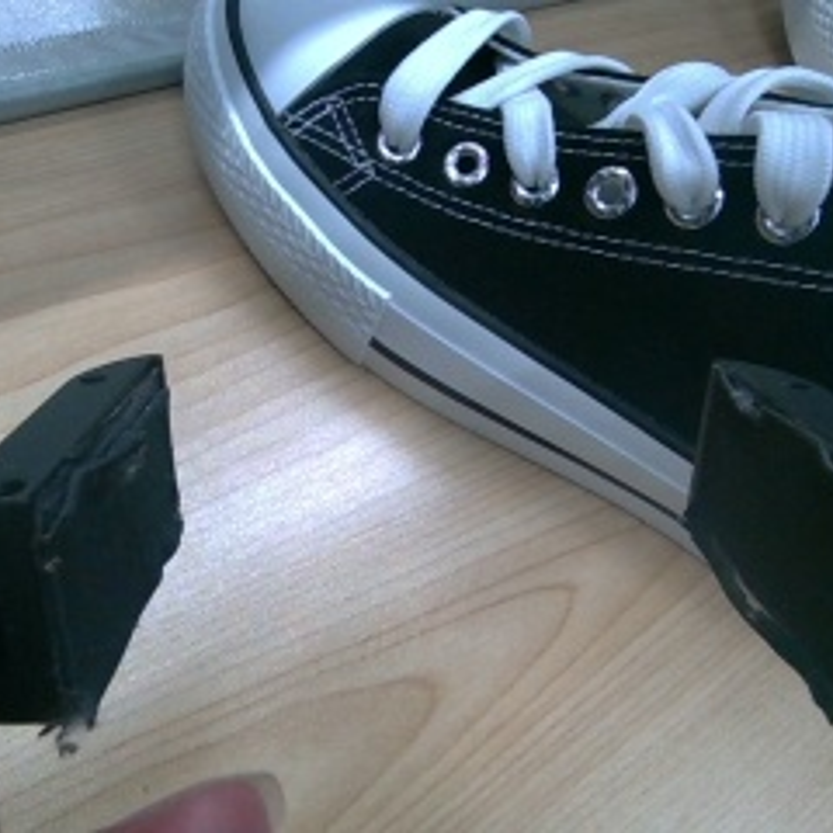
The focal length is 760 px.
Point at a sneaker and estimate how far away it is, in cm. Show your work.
Position in the image: (550, 227)
Edges: (617, 501), (700, 64)
Span in pixels = √((700 − 617)² + (501 − 64)²) = 445 px
Real span ≈ 9.4 cm
Distance = focal length × real span ÷ span in pixels = 760 × 9.4 ÷ 445 = 16.1 cm
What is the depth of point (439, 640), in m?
0.158
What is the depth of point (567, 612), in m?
0.167
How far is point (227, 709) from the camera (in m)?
0.142
